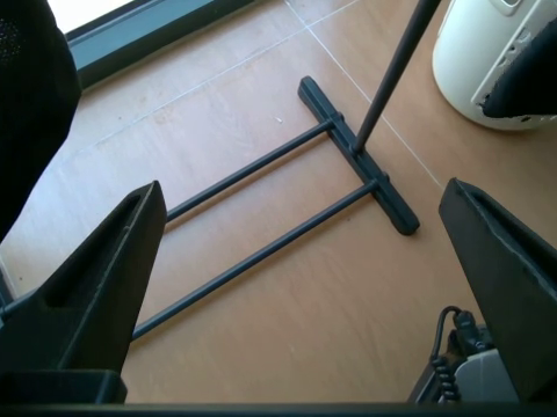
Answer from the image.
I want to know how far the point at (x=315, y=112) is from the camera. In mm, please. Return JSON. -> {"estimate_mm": 828}
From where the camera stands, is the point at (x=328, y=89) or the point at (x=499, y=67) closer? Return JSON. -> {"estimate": "point at (x=499, y=67)"}
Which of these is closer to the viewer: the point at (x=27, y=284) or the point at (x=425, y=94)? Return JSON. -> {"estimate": "point at (x=27, y=284)"}
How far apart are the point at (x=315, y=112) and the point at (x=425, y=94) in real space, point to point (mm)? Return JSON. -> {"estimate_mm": 261}
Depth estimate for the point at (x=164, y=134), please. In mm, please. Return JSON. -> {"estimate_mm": 822}
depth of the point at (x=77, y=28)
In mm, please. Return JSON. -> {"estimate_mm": 832}
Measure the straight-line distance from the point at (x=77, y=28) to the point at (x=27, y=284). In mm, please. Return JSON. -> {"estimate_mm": 561}
